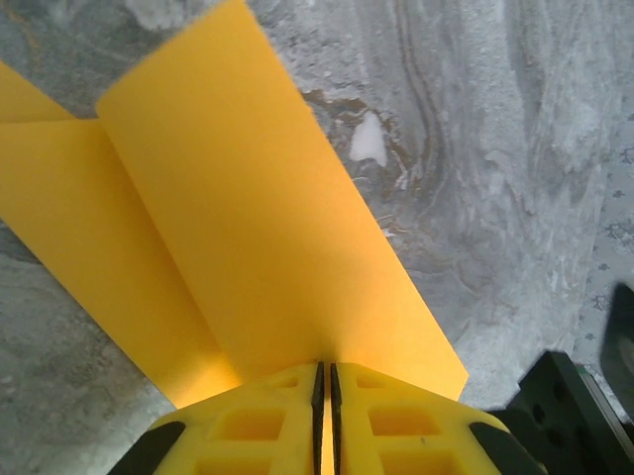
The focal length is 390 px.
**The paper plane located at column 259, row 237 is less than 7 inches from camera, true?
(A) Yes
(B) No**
(A) Yes

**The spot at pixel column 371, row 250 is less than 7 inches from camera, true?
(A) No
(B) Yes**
(B) Yes

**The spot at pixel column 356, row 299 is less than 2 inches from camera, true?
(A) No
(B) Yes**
(A) No

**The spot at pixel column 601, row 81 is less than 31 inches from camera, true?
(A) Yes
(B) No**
(A) Yes

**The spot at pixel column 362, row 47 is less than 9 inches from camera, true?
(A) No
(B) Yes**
(B) Yes

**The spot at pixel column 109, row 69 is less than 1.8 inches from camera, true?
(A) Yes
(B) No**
(B) No

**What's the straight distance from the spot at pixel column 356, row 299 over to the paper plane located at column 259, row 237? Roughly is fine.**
1 inch.

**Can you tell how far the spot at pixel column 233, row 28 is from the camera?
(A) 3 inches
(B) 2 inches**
(A) 3 inches

